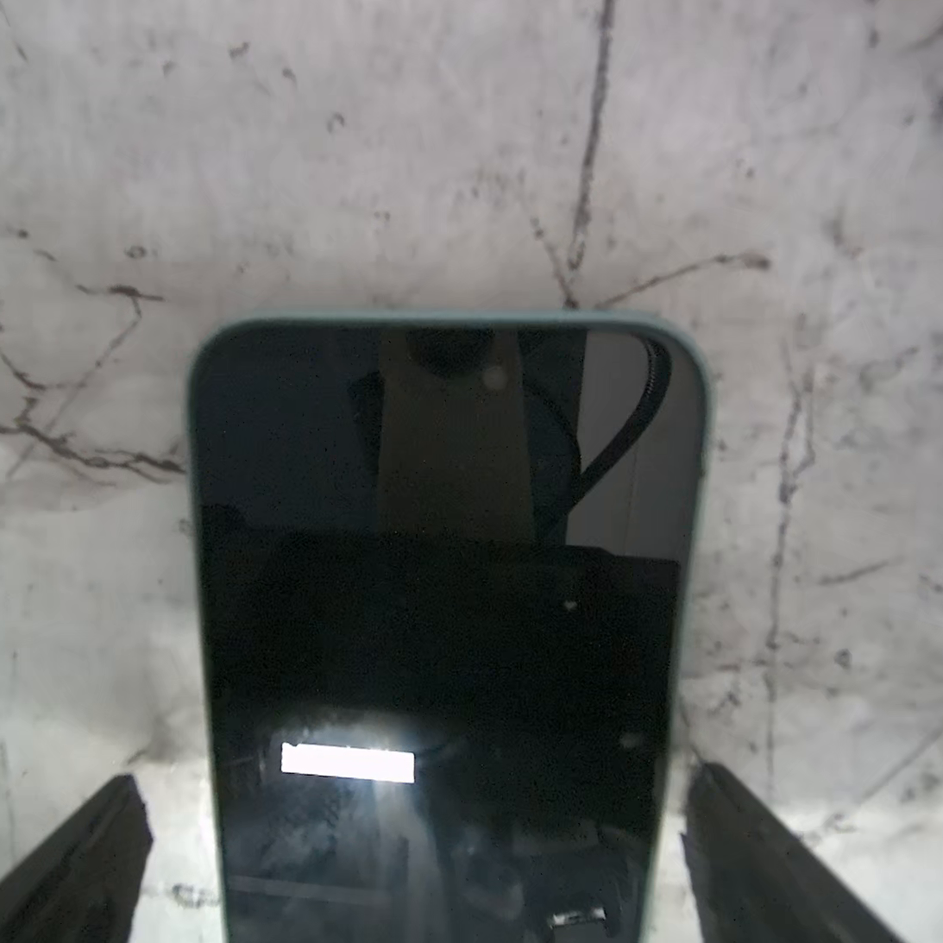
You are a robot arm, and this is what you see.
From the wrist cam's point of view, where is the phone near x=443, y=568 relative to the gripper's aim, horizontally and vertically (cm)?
0.8 centimeters to the right; 3.9 centimeters up
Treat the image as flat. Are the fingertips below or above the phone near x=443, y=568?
below
